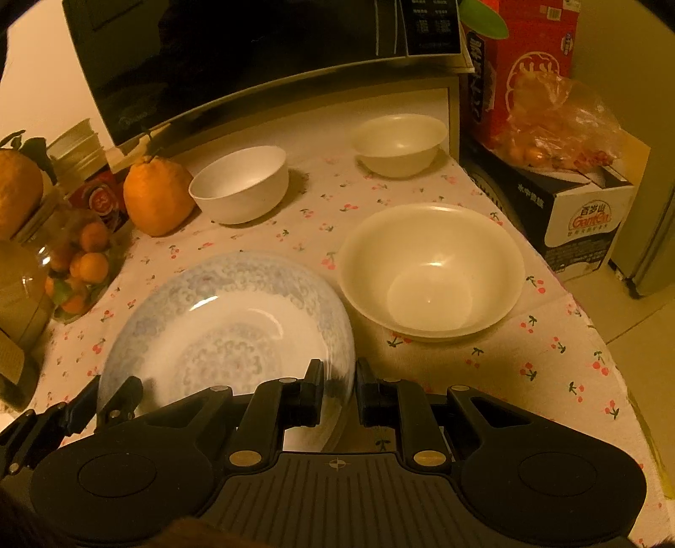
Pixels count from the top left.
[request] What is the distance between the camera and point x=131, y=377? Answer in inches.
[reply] 6 inches
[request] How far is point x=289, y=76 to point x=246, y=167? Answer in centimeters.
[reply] 12 centimeters
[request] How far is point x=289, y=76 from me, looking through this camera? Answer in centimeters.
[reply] 28 centimeters
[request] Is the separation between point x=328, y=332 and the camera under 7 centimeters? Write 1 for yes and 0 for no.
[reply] 0
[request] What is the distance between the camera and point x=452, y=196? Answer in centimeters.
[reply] 28 centimeters
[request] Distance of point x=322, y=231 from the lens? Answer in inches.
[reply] 11 inches
